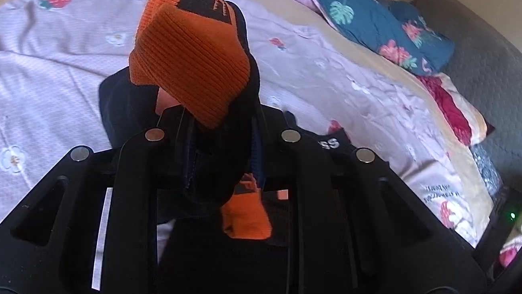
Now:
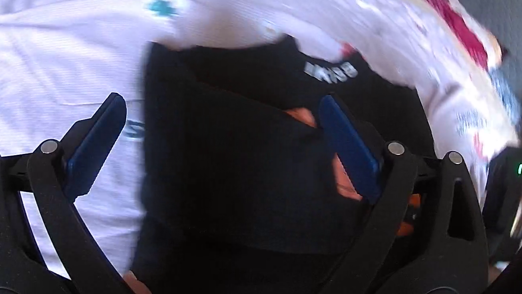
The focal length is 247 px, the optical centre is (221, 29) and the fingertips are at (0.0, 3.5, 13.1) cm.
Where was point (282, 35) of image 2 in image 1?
[284, 112]
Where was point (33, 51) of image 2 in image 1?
[90, 93]
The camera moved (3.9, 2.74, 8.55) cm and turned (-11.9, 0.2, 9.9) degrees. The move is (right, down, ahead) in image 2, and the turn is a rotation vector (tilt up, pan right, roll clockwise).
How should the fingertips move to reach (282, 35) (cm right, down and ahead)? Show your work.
Match in image 1: (284, 112)
Lens distortion: too large to triangulate
Depth by eye: about 31.6 cm
Right of the camera: about 8.0 cm
Down from the camera: about 0.8 cm
Offset = (right, down, depth) - fingertips = (8.0, 0.8, 31.6) - (0.0, 3.5, 13.1) = (8.0, -2.7, 18.5) cm
Between the fingers? no
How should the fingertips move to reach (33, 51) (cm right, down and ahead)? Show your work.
Match in image 1: (90, 93)
Lens distortion: too large to triangulate
Depth by eye: about 19.6 cm
Right of the camera: about -19.1 cm
Down from the camera: about 2.2 cm
Offset = (right, down, depth) - fingertips = (-19.1, 2.2, 19.6) - (0.0, 3.5, 13.1) = (-19.1, -1.3, 6.5) cm
Between the fingers? no
